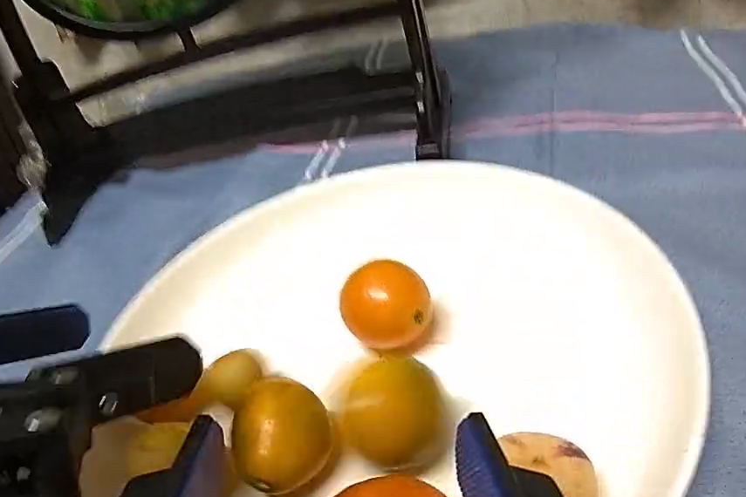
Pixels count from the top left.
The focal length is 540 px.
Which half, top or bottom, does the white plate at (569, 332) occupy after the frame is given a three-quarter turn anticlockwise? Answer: bottom
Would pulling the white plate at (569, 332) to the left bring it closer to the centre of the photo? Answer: yes
